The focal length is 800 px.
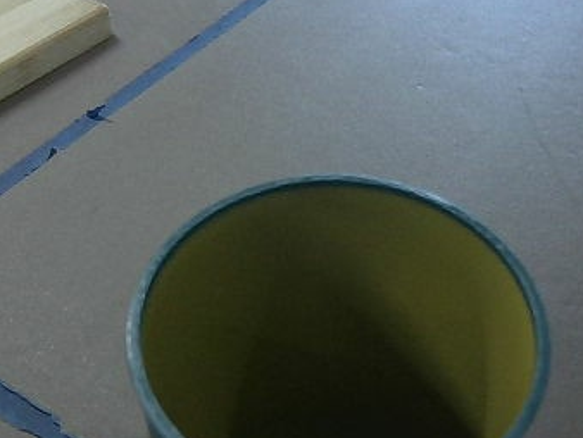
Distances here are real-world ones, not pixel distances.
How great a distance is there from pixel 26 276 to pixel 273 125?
0.127 meters

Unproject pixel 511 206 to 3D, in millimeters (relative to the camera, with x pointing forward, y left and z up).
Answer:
(324, -90, 5)

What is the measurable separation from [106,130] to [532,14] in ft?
0.789

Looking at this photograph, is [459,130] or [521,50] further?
[521,50]

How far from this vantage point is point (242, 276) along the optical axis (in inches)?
7.21

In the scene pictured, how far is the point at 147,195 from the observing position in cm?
32.9

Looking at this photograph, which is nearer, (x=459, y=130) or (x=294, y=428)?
(x=294, y=428)

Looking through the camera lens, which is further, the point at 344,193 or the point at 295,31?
the point at 295,31

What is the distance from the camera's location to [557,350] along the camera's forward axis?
0.271 meters

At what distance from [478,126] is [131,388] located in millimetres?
195

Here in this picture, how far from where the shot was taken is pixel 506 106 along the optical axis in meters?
0.374

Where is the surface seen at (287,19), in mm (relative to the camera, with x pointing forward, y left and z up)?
(430, 2, 107)

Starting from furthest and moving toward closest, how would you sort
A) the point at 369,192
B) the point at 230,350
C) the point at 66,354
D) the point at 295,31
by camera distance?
the point at 295,31 → the point at 66,354 → the point at 230,350 → the point at 369,192

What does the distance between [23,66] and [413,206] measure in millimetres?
264

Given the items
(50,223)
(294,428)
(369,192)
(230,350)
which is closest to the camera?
(369,192)

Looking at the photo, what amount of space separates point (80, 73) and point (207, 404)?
0.783 ft

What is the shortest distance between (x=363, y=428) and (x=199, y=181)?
14.7cm

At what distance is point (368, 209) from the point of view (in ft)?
0.583

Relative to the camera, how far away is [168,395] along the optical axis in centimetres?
17.6

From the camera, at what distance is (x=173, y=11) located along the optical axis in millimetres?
435

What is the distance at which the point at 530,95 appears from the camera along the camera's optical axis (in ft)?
1.249

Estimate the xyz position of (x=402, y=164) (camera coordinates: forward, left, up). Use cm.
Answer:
(34.3, -4.8, 2.3)

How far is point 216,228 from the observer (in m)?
0.169
